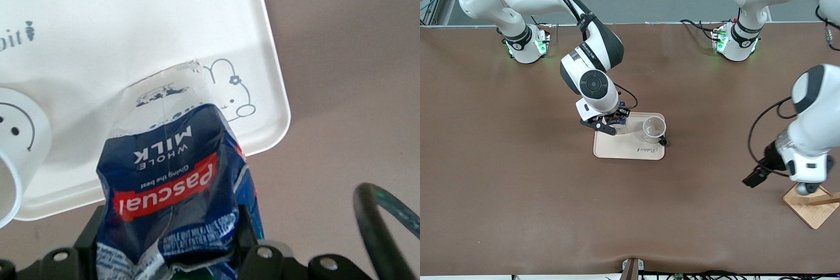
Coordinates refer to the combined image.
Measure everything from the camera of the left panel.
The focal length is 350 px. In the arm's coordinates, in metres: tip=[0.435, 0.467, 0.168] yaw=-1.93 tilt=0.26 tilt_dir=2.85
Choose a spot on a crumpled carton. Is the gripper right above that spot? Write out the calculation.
Crumpled carton: pixel (170, 183)
Spot straight below the gripper: (177, 94)
Offset right in the image ≈ 0.000 m
Offset up in the image ≈ 0.030 m, ignoring height (the point only appears below the landing spot because of the viewpoint)
Image right, in the arm's axes = (cos(yaw), sin(yaw)) = (cos(-1.93), sin(-1.93)) = (-0.352, -0.936)
Image up, in the arm's axes = (-sin(yaw), cos(yaw)) = (0.936, -0.352)
Move = offset right × image right + offset up × image up = 0.000 × (-0.352, -0.936) + 0.030 × (0.936, -0.352) = (0.028, -0.011) m
New position = tip + move = (0.435, 0.467) + (0.028, -0.011) = (0.463, 0.456) m
Length of the move = √(0.028² + (-0.011)²) = 0.030 m
Lined up (within 0.02 m)? 0.030 ≥ 0.02, so no
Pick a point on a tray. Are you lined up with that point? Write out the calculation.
Tray: pixel (104, 13)
Spot straight below the gripper: (177, 94)
Offset right in the image ≈ -0.057 m
Offset up in the image ≈ 0.073 m
Image right, in the arm's axes = (cos(yaw), sin(yaw)) = (cos(-1.93), sin(-1.93)) = (-0.352, -0.936)
Image up, in the arm's axes = (-sin(yaw), cos(yaw)) = (0.936, -0.352)
Move = offset right × image right + offset up × image up = -0.057 × (-0.352, -0.936) + 0.073 × (0.936, -0.352) = (0.088, 0.028) m
New position = tip + move = (0.435, 0.467) + (0.088, 0.028) = (0.523, 0.495) m
Length of the move = √(0.088² + 0.028²) = 0.092 m
Lined up (within 0.02 m)? 0.092 ≥ 0.02, so no
